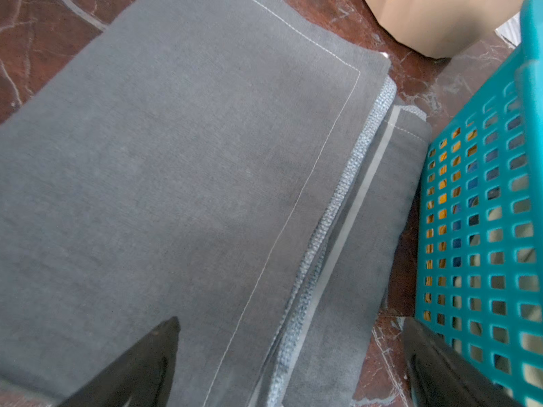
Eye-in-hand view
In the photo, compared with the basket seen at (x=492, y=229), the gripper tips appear lower.
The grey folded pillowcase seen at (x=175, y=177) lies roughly 3.9 inches from the fingertips.
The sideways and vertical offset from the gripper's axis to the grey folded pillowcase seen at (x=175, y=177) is 2.6 inches left and 1.6 inches up.
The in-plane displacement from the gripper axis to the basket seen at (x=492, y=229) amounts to 4.0 inches right and 1.0 inches up.
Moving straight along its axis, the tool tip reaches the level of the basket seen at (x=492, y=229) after 1.3 inches.
